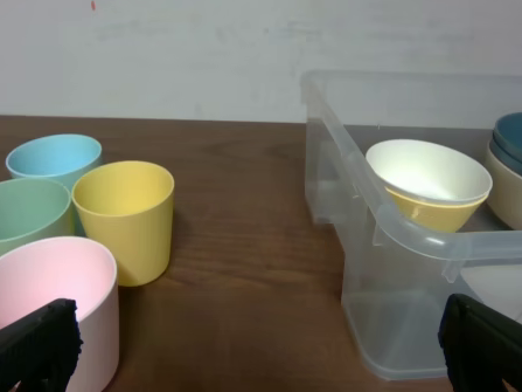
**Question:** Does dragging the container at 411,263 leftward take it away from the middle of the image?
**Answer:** no

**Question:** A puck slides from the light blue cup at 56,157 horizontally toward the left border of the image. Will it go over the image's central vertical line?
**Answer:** no

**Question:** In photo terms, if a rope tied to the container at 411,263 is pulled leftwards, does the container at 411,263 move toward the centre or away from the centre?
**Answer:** toward the centre

